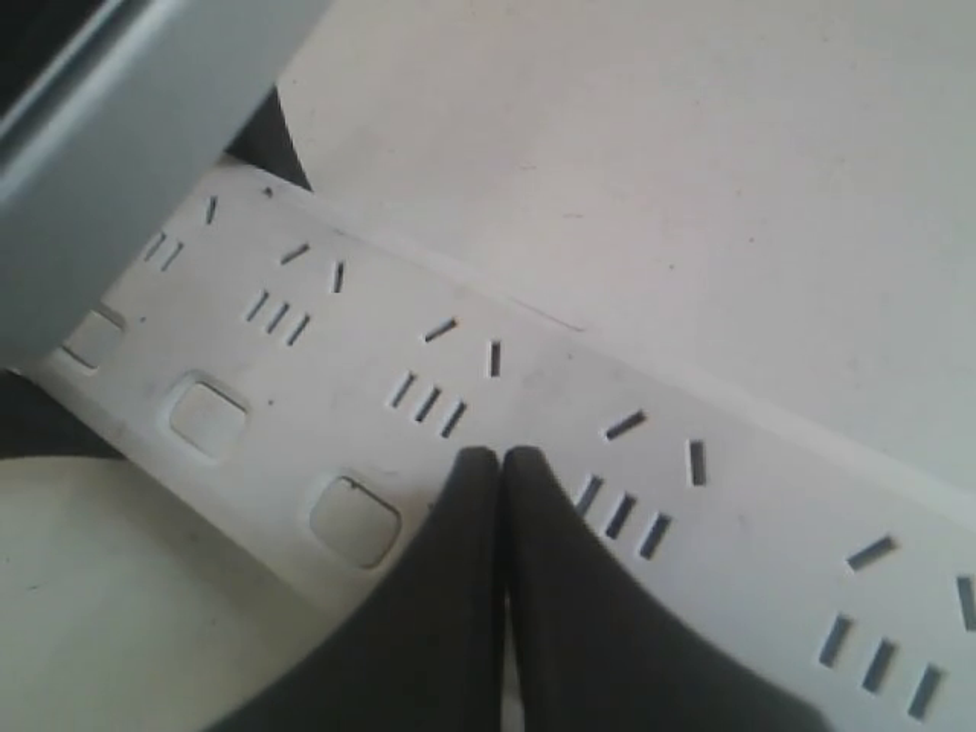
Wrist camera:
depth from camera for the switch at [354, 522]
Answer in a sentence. From the viewpoint of this photo, the switch at [354, 522] is 13 centimetres away.
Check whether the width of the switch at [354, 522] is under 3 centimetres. Yep
